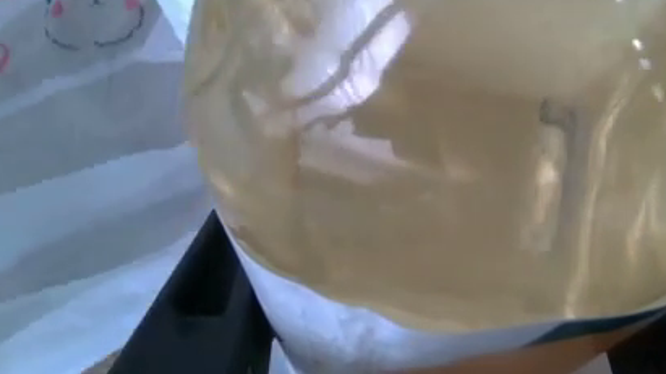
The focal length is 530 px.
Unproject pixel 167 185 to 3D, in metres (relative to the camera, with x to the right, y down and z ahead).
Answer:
(-0.088, -0.001, 0.293)

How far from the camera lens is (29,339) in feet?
0.752

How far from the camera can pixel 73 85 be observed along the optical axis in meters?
0.320

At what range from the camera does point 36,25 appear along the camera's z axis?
317 millimetres

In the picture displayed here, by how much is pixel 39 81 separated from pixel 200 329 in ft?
0.938

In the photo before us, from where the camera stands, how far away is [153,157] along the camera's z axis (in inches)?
11.87

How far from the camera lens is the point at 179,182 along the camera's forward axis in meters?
0.296

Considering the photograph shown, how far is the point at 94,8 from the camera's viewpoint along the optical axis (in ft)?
1.107

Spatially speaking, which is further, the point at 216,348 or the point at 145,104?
the point at 145,104

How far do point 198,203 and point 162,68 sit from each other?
0.100 m

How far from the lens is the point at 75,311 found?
0.233 meters

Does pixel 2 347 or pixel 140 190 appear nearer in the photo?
pixel 2 347

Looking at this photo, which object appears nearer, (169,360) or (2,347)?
(169,360)

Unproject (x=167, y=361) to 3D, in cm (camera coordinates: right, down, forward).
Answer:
(-2.2, 2.4, 7.4)

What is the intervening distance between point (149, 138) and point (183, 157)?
0.025 m

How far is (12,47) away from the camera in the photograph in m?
0.307

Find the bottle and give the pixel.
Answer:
(493,115)

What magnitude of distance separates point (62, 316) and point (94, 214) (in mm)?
60
